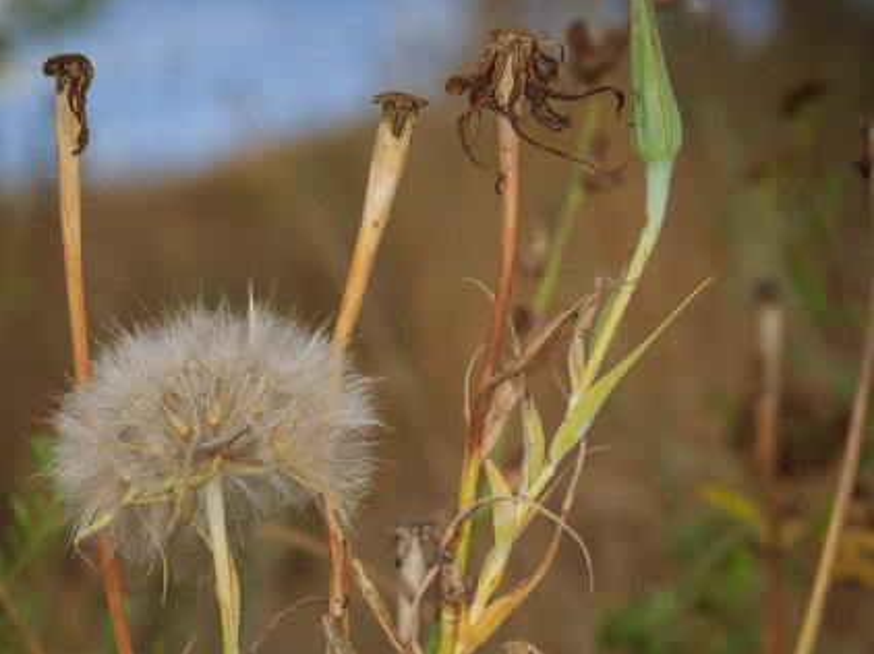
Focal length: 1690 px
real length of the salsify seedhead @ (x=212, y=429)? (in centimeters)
~7.7cm

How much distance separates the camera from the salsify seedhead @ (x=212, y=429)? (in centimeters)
~39.4cm

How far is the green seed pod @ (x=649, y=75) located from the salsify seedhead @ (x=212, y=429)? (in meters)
~0.128m

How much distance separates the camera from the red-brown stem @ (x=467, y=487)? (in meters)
~0.375m

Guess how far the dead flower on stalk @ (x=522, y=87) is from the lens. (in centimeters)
~37.0cm

